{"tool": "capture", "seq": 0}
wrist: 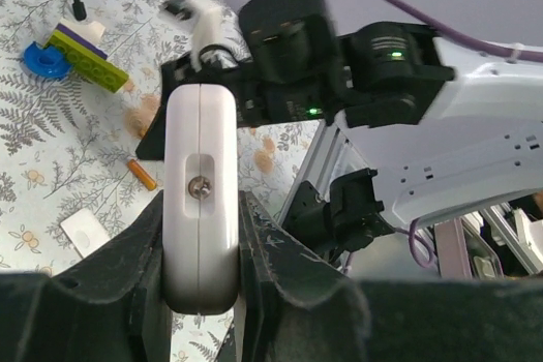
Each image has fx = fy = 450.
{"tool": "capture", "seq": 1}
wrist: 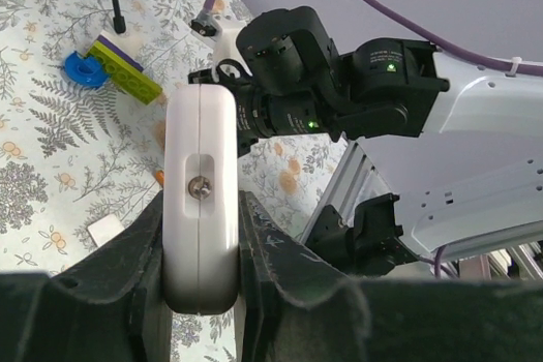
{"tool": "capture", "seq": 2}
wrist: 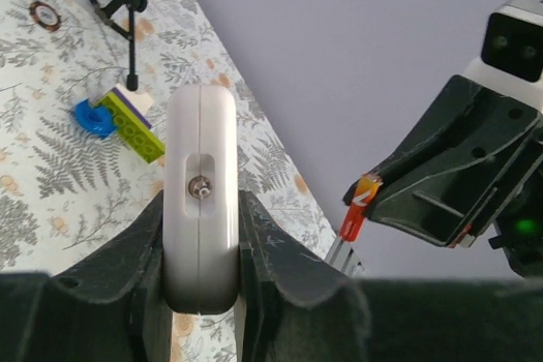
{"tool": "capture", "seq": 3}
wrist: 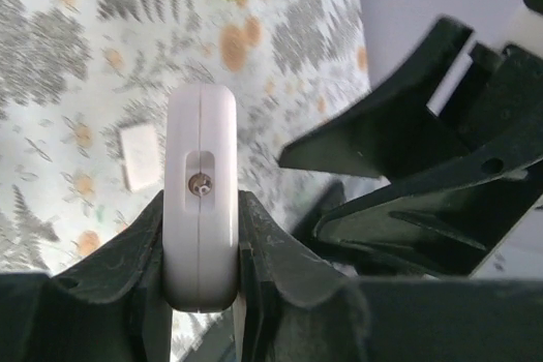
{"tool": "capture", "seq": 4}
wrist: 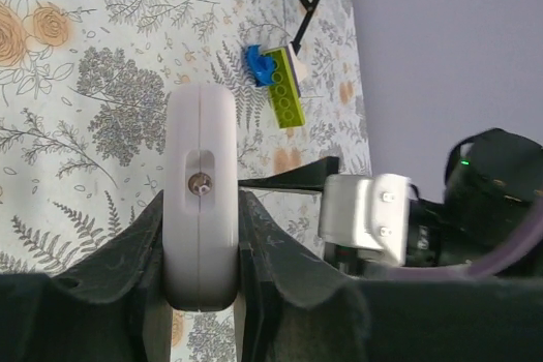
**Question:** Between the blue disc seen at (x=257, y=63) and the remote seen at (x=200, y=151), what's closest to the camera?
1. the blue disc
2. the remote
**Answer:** 2

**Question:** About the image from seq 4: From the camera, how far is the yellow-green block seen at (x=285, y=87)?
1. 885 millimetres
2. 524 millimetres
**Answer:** 2

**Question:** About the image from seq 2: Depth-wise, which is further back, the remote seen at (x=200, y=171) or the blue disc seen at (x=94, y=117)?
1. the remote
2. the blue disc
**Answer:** 2

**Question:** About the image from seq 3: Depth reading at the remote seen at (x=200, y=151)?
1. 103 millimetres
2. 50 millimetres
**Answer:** 1

